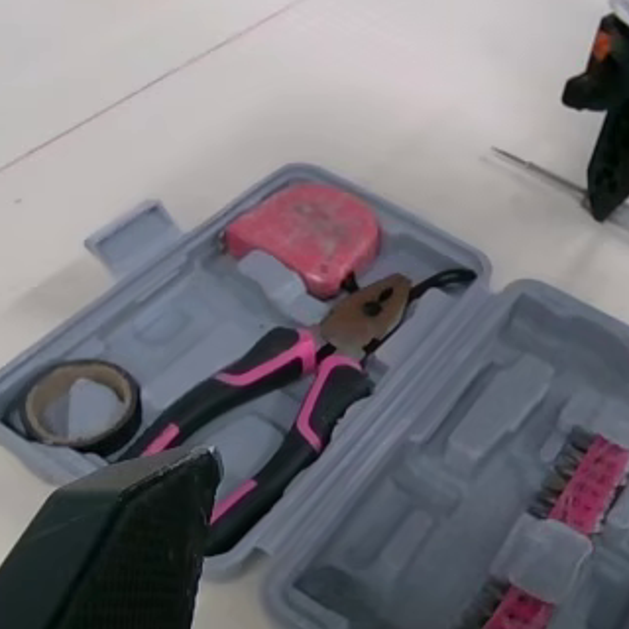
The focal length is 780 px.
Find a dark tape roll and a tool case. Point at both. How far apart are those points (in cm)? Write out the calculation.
Dark tape roll: at (50, 384), depth ≈ 29.5 cm
Tool case: at (390, 531), depth ≈ 27.9 cm
Offset across the image ≈ 14.1 cm
Depth offset = 29.5 − 27.9 = 1.6 cm
Distance = √(offset across the image² + depth offset²) = √(14.1² + 1.6²) = 14.2 cm
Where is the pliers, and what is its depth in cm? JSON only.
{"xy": [329, 348], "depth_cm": 32.3}
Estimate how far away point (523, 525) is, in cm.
28.4
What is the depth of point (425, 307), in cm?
34.4
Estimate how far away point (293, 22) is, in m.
0.513
